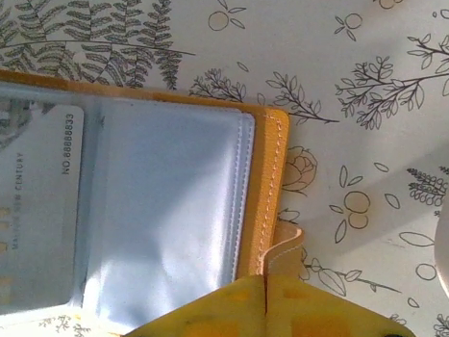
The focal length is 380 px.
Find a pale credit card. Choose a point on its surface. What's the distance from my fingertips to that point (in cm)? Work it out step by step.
Where the fingertips would meet: at (265, 296), depth ≈ 9.3 cm
Pale credit card: at (14, 148), depth ≈ 13.0 cm
Ahead = object depth - fingertip depth = 13.0 - 9.3 = 3.7 cm
Right of the fingertips ≈ -8.7 cm
Down from the fingertips ≈ -3.7 cm
Straight-line distance = √(ahead² + right² + down²) = √(3.7² + (-8.7)² + (-3.7)²) = 10.2 cm
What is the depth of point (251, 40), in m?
0.144
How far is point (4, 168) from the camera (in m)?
0.129
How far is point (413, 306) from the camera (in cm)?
12.7
